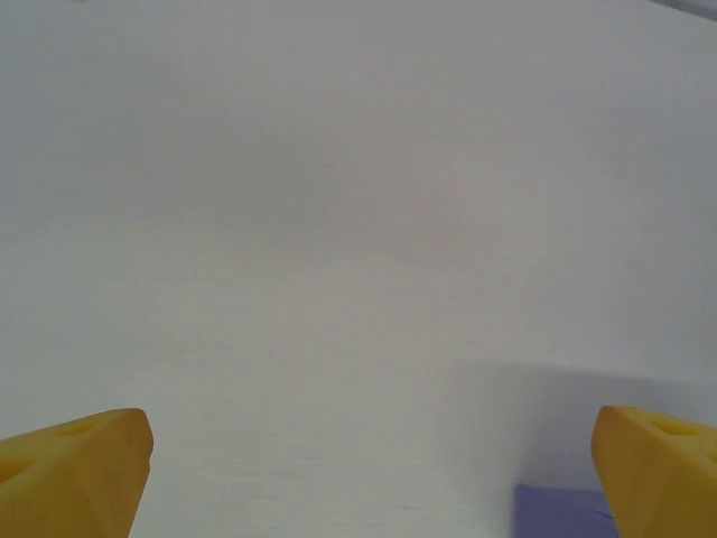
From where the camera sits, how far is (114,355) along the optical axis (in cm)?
23.6

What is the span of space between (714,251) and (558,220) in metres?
0.147

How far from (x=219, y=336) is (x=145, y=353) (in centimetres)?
4.0

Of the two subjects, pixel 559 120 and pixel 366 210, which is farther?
pixel 559 120

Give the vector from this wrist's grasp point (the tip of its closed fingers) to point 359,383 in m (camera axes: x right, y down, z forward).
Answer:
(0.001, 0.034, 0.170)

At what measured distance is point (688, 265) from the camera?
0.348 m

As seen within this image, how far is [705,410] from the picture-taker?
1.036ft

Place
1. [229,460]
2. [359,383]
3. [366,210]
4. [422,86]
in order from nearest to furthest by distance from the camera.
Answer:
[229,460] → [359,383] → [366,210] → [422,86]

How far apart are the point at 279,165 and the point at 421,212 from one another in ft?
0.331

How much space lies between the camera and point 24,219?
0.243 meters

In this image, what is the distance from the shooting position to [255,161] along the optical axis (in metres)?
0.284

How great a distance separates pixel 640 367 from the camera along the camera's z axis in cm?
31.2

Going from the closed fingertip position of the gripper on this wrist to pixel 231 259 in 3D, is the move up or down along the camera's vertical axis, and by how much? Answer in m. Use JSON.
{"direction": "up", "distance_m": 0.040}

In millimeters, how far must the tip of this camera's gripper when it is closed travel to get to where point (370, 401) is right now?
175

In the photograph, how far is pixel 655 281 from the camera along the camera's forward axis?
1.100 feet

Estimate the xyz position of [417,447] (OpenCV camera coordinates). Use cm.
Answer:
(3.7, 10.7, 26.1)

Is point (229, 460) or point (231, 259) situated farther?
point (231, 259)

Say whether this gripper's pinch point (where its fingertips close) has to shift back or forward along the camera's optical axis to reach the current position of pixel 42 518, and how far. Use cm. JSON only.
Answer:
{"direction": "back", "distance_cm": 2.8}

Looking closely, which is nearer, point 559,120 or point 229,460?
point 229,460

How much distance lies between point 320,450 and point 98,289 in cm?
15.4

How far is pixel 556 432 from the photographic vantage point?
0.285 meters

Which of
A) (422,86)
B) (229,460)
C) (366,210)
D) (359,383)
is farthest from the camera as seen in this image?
(422,86)

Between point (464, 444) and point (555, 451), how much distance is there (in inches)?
2.51

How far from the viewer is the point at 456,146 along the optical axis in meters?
0.324

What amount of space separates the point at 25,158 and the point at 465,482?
32.1 centimetres

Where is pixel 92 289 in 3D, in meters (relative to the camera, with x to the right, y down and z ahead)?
(-0.146, 0.011, 0.242)

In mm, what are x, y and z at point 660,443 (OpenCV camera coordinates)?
(51, 29, 73)
